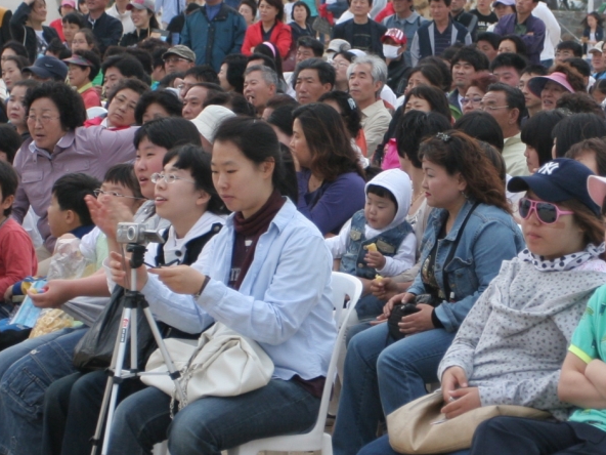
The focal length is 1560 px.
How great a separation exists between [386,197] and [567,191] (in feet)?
6.04

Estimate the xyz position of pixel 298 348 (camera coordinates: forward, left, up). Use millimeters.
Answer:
(4905, 13, -379)

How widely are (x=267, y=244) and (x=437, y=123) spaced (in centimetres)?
175

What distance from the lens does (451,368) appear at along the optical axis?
14.2 ft

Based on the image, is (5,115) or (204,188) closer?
(204,188)

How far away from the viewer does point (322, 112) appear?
666cm

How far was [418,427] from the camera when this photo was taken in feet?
13.8

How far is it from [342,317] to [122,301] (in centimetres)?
86

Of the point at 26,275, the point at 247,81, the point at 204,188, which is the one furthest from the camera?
the point at 247,81

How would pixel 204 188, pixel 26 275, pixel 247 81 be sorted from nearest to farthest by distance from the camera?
pixel 204 188, pixel 26 275, pixel 247 81

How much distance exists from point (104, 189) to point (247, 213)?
1.00 m

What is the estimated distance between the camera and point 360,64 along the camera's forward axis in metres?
9.20

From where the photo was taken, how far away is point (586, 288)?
4.31 m

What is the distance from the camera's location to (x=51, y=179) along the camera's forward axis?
7.51 metres

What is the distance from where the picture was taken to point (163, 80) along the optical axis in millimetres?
10014

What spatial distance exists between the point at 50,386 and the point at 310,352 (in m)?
0.97

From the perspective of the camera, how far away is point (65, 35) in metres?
14.2

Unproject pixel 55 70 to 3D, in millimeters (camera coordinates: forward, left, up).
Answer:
(10297, 1589, 1016)

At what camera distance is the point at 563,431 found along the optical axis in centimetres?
403

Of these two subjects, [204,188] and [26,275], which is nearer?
[204,188]

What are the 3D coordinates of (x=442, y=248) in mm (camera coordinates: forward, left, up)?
(5326, -478, -72)

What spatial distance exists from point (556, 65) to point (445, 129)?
167 inches
